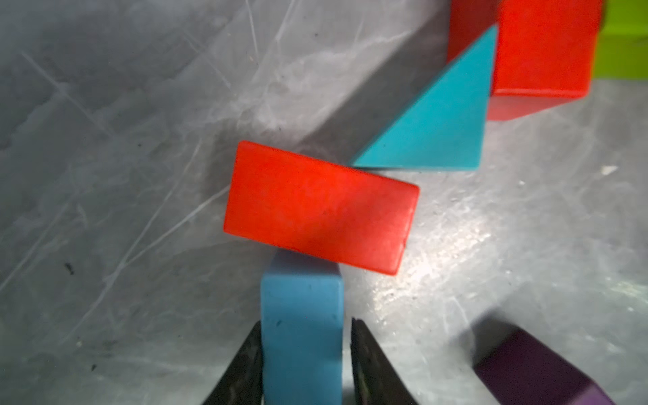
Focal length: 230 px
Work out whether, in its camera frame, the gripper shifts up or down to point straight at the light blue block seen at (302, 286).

up

